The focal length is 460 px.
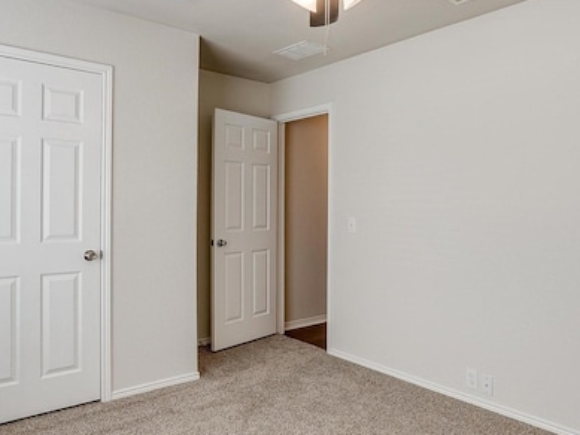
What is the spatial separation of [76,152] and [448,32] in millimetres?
2524

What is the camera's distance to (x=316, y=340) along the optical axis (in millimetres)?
4389

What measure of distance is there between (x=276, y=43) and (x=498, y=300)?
2361 millimetres

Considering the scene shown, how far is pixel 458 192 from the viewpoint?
298cm

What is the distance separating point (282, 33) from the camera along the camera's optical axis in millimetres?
3232

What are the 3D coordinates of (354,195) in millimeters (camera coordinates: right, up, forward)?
(528, 177, 3733)

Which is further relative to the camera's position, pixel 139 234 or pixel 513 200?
pixel 139 234

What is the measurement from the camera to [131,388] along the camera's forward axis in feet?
10.4

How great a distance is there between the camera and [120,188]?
309cm

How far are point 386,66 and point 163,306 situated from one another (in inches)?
93.9

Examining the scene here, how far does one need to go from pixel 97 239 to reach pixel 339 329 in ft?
6.59

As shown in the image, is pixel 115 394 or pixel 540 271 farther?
pixel 115 394

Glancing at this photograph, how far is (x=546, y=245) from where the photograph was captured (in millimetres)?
2544

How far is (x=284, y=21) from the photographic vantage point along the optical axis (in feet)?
9.90

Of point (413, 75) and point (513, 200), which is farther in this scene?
point (413, 75)

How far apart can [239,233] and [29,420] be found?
202 centimetres

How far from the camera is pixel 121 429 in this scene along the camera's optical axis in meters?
2.67

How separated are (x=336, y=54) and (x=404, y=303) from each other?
6.62 ft

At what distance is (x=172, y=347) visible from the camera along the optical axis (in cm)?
333

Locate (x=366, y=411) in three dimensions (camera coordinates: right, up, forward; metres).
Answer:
(0.47, -1.18, 2.82)

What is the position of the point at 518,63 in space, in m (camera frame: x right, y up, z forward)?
(1.36, 0.92, 2.66)
